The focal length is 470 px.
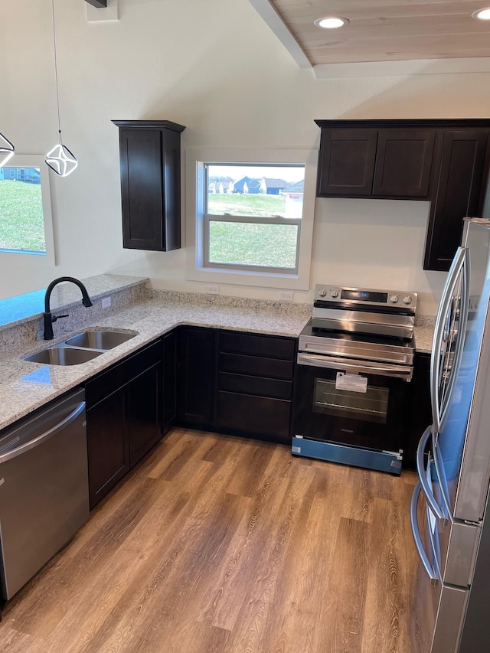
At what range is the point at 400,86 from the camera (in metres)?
3.19

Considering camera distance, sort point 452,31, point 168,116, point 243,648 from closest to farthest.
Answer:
1. point 243,648
2. point 452,31
3. point 168,116

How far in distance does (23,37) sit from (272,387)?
11.6ft

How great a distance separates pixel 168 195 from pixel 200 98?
79cm

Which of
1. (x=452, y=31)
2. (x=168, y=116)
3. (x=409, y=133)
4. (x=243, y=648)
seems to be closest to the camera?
(x=243, y=648)

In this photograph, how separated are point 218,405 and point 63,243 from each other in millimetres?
2103

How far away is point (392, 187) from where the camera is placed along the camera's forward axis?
3.10 meters

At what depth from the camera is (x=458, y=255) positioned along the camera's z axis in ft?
6.32

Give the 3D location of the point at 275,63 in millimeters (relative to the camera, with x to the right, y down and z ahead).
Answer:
(221, -1920, 3402)

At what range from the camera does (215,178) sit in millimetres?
3891

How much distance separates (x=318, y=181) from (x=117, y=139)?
175cm

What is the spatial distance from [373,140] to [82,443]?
2.57 m

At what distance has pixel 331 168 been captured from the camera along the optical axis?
10.4ft

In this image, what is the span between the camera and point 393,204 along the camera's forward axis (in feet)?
11.0

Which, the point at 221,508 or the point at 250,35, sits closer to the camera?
the point at 221,508

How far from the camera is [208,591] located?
7.07 ft

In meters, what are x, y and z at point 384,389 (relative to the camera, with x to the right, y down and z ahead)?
(0.92, 0.41, 3.06)

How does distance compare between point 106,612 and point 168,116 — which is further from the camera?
point 168,116

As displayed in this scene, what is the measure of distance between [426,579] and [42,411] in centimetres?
175

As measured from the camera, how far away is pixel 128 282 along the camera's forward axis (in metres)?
3.89

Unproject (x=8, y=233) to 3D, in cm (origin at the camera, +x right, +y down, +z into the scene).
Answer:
(-228, -90, 448)

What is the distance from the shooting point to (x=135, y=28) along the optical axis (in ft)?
11.9
